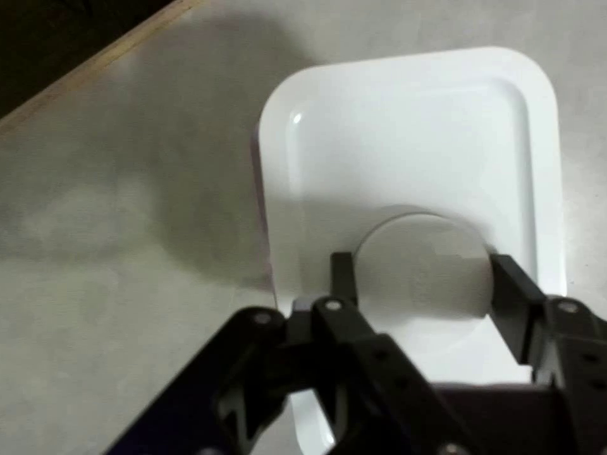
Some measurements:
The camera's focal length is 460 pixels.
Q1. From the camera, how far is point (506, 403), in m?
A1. 0.089 m

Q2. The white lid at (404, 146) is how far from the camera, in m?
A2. 0.168 m

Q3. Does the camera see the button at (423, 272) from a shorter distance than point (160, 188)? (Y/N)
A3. Y

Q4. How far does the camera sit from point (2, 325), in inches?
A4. 15.4 in

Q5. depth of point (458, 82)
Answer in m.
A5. 0.163 m

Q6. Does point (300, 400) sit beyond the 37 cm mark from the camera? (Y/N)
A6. N

